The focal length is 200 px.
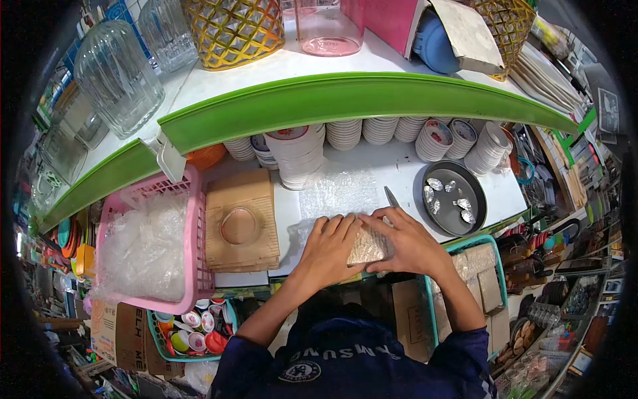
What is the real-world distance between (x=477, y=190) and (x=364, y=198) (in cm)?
36.9

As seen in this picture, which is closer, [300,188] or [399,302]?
[300,188]

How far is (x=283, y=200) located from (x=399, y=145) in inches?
14.18

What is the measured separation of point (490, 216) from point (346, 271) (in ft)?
1.580

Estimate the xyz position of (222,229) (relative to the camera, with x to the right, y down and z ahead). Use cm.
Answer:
(-21.5, 6.8, 39.1)

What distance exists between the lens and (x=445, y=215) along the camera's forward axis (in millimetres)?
459

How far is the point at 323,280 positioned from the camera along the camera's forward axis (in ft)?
1.021

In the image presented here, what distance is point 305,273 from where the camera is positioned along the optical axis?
30.9cm

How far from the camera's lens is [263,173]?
0.460 m

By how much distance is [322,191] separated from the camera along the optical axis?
465 mm

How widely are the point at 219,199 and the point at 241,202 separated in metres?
0.061

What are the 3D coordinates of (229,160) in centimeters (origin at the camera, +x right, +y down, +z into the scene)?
(-25.1, -10.0, 49.4)

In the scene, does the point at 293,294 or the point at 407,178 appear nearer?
the point at 293,294

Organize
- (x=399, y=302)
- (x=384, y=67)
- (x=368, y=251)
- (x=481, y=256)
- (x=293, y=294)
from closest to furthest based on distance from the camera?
(x=384, y=67)
(x=293, y=294)
(x=368, y=251)
(x=481, y=256)
(x=399, y=302)

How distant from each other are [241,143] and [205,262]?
0.943 ft

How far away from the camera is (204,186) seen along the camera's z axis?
1.500 feet

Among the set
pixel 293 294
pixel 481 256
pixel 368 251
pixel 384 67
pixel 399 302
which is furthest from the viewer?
pixel 399 302

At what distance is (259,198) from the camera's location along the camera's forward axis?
0.420m

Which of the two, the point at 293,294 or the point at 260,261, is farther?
the point at 260,261

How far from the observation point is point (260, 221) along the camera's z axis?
1.303 feet

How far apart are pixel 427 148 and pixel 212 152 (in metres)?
0.546

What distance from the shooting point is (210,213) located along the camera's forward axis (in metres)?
0.408

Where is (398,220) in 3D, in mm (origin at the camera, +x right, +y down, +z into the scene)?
(124, 37, 321)
